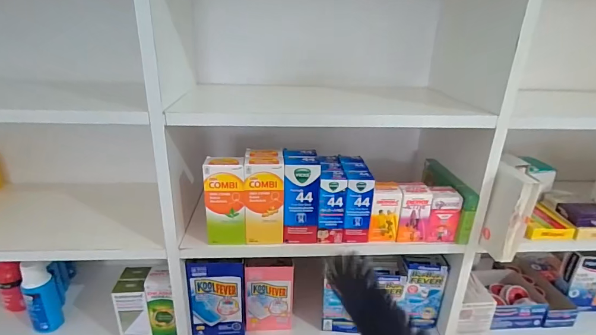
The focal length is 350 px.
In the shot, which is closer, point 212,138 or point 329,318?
point 329,318

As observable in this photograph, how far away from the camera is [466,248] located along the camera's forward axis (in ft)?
1.956

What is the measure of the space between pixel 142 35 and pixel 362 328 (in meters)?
0.450

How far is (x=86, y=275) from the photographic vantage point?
0.783m

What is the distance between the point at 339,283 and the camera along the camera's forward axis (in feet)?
1.493

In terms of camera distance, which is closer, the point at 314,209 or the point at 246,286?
the point at 314,209

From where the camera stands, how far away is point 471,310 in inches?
25.44

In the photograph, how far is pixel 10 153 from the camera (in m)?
0.739

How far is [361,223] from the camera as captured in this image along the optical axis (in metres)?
0.567

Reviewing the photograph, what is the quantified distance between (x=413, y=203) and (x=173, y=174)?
0.375 m

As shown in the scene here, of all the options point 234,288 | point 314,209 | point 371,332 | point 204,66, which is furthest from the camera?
point 204,66

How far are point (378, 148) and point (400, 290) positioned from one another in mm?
310

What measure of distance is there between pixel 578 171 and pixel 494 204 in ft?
1.618

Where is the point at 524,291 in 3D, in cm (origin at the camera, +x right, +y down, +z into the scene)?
(46.9, 25.8, 72.4)

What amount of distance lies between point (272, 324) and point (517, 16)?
2.105 ft

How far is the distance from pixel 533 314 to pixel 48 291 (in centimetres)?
91.8

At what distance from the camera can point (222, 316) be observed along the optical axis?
63.9 cm

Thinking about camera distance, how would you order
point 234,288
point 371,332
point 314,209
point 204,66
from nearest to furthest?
point 371,332
point 314,209
point 234,288
point 204,66

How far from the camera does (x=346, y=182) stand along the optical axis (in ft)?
1.765

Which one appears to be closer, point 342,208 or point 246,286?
point 342,208

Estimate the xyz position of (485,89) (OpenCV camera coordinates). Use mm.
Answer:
(288, -120, 536)

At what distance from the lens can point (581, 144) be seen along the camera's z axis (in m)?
0.859

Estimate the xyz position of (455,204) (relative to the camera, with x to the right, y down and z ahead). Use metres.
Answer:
(0.252, 0.060, 0.561)
